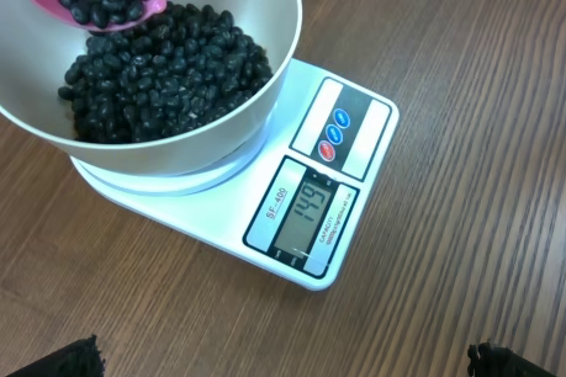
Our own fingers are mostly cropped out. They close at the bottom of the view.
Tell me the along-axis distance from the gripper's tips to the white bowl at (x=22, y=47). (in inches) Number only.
6.9

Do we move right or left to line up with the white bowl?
left

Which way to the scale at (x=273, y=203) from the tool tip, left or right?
left

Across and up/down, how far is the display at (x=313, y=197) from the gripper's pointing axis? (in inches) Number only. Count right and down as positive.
(0.4, 1.1)

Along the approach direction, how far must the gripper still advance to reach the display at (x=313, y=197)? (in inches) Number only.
6.8

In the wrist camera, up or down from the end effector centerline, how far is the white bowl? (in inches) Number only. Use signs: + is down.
-2.5

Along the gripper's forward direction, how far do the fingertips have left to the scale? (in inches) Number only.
6.5

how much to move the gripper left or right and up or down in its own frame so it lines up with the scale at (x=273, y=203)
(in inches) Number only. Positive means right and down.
(-0.6, 1.2)

